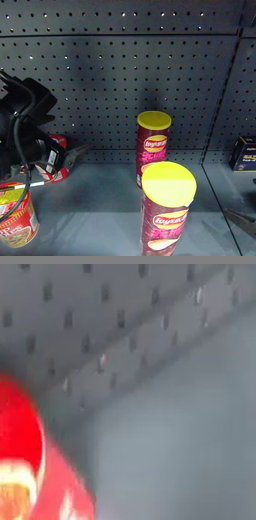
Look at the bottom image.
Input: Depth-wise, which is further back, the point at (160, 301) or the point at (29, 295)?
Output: The point at (160, 301).
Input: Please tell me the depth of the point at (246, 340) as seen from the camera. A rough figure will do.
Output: About 330 mm.
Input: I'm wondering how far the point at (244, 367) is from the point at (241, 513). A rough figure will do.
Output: About 93 mm.
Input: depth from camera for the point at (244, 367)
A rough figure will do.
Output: About 322 mm.
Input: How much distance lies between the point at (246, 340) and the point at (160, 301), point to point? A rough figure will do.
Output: About 69 mm.
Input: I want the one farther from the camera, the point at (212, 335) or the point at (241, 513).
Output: The point at (212, 335).
